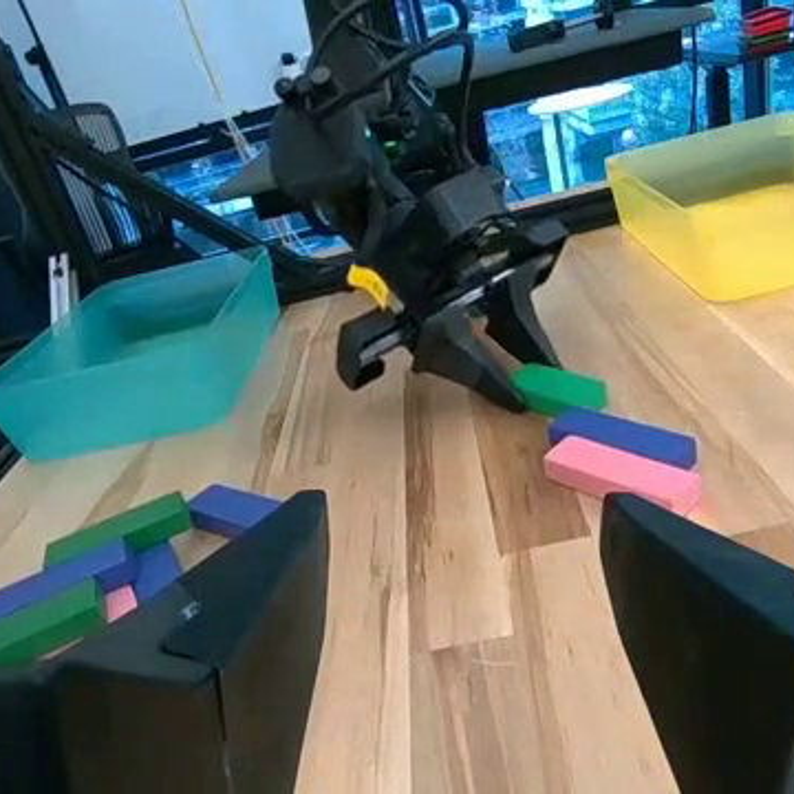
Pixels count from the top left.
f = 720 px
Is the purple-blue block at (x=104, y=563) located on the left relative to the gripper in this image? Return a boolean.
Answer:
true
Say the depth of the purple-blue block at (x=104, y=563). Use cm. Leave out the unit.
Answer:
35.2
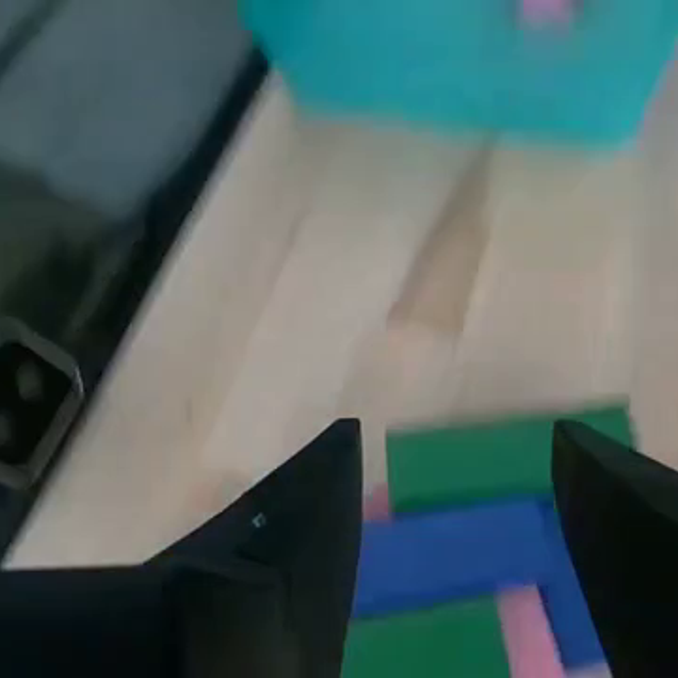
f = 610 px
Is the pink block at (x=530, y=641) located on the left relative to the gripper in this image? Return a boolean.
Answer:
false
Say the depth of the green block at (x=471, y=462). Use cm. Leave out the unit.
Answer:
18.0
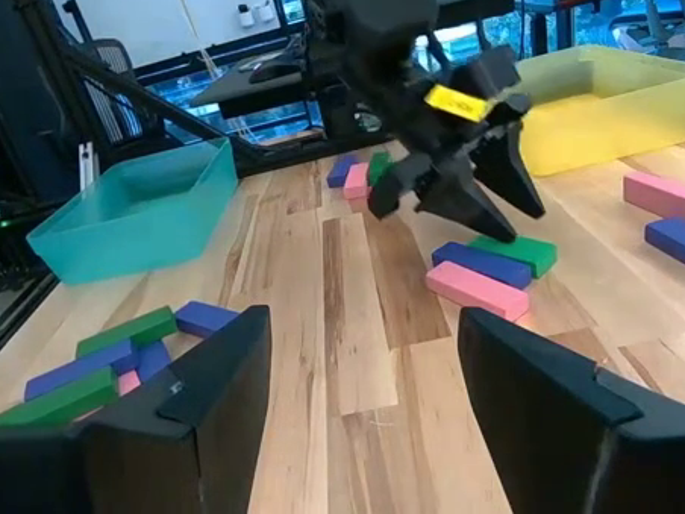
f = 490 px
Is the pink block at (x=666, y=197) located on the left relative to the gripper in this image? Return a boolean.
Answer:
false
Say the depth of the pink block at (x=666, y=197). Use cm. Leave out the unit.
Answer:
38.0
